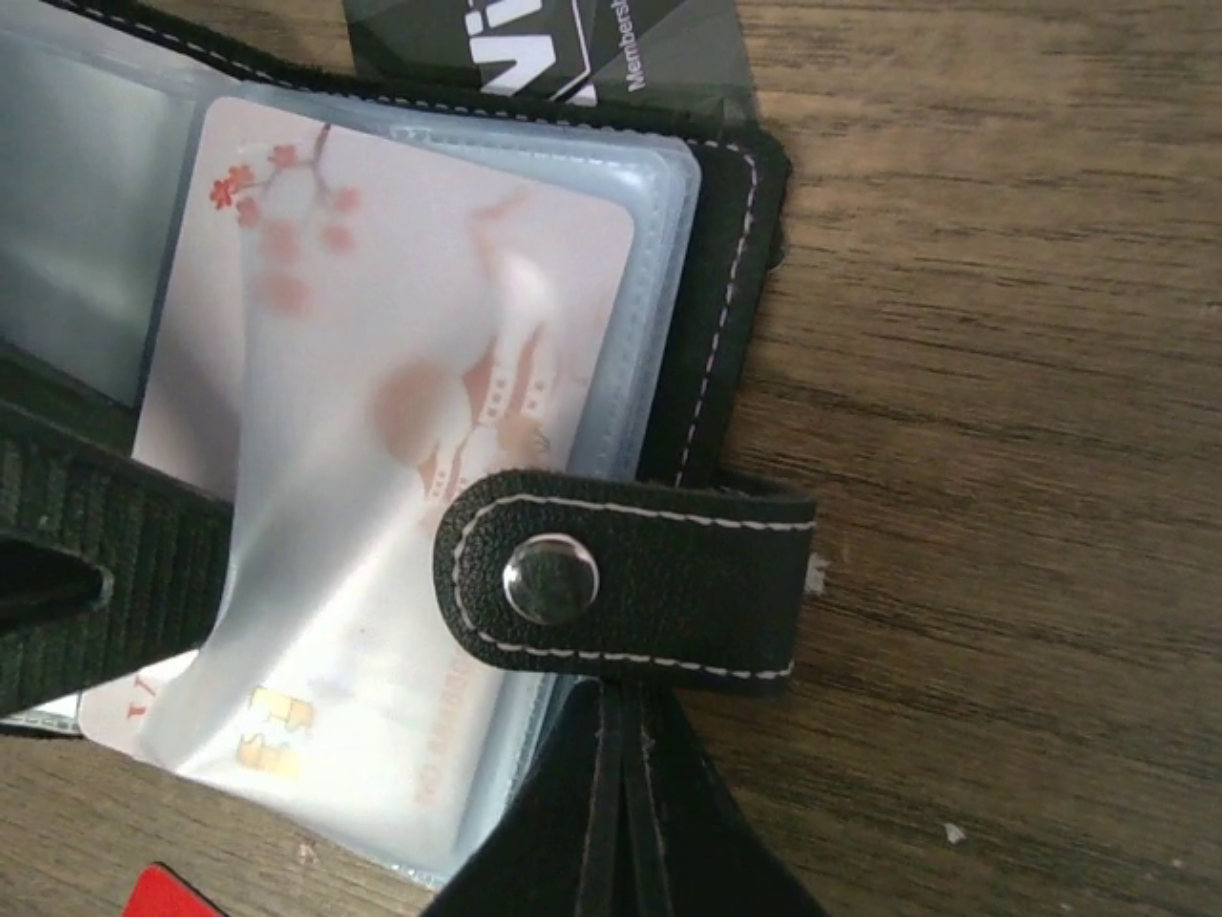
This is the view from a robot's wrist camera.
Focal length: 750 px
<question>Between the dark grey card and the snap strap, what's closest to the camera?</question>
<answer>snap strap</answer>
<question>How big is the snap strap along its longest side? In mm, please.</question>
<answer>38</answer>
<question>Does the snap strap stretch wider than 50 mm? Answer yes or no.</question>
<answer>no</answer>
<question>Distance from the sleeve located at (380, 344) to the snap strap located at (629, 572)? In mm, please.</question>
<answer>43</answer>
